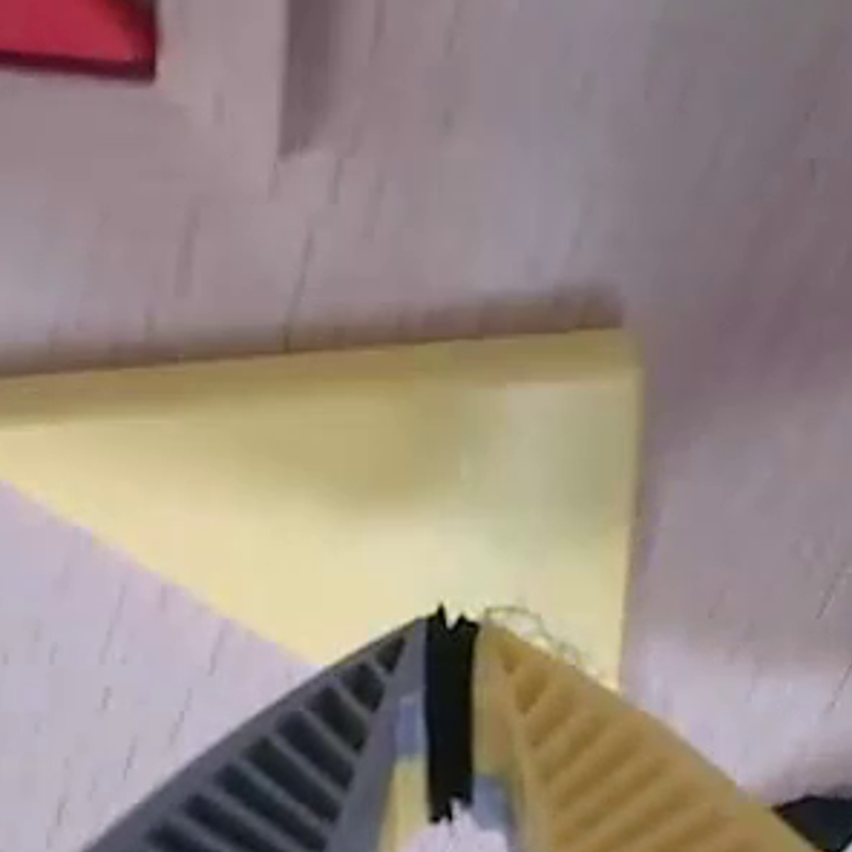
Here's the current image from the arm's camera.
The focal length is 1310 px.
lens-to-large yellow triangle located at (369, 467) distance (cm):
14.0
the large yellow triangle located at (369, 467) real-world length (cm):
6.3
